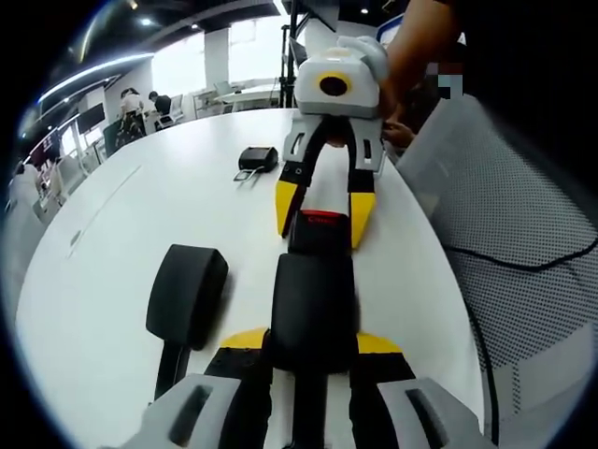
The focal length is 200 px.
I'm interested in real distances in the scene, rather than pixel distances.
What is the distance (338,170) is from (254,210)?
5.40 inches

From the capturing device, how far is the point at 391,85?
0.512 feet

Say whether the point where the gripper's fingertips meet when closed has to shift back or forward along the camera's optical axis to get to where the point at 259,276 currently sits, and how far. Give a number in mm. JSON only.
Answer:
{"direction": "forward", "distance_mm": 36}

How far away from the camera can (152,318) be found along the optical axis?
9.5cm

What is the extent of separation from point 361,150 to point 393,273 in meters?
0.115

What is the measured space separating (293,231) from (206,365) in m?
0.121

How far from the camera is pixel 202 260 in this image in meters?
0.122

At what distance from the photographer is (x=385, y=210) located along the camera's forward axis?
8.37 inches

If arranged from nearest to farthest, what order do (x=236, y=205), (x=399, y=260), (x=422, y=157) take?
(x=399, y=260) → (x=236, y=205) → (x=422, y=157)

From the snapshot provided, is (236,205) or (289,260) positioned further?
(236,205)

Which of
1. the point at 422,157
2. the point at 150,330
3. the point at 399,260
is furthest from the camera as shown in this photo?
the point at 422,157

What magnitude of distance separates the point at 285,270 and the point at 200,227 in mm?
126

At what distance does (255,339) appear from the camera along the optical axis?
0.295 ft

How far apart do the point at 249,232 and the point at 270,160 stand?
0.126 m

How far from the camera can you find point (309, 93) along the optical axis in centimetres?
14.2

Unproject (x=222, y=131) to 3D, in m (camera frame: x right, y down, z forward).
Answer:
(-0.225, -0.280, 0.425)

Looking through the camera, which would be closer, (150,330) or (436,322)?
(150,330)

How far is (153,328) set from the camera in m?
0.092

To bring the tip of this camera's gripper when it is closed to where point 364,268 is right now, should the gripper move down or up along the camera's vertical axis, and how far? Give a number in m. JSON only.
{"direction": "up", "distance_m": 0.034}

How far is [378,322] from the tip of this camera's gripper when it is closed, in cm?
4.9

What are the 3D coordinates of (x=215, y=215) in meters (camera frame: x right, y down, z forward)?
(-0.103, -0.026, 0.198)

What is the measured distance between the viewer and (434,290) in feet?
0.476

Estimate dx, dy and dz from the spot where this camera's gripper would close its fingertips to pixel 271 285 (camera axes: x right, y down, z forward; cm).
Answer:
(-3.2, -2.3, 3.1)

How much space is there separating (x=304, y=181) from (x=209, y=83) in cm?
462.7

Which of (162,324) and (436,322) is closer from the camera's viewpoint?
(162,324)

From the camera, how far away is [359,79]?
11.7 centimetres

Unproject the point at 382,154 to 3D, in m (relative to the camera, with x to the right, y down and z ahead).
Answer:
(0.069, -0.080, 0.166)
